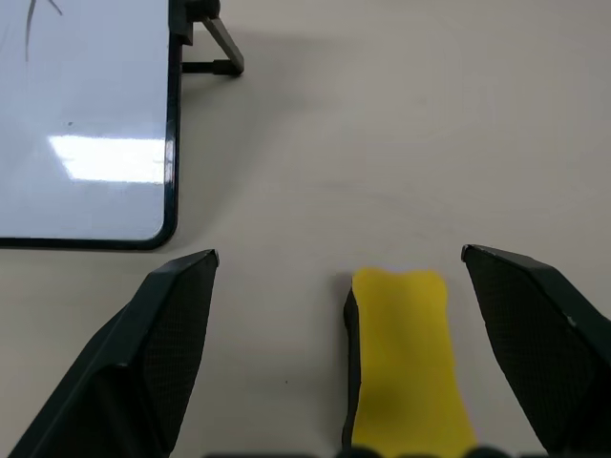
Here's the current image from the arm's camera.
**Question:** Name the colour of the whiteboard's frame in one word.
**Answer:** Black

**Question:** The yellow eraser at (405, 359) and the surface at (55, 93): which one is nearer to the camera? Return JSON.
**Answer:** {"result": "yellow eraser at (405, 359)"}

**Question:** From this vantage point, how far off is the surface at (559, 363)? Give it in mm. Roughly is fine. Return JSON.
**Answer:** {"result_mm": 65}

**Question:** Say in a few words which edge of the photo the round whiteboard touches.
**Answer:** It's not round; its visible corner is squarish.

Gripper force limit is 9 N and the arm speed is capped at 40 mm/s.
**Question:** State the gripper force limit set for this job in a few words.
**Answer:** 9 N

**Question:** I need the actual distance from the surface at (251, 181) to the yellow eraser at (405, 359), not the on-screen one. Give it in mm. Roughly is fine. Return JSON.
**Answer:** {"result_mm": 110}

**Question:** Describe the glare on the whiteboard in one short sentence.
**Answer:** A bright patch of light reflects off the whiteboard's surface.

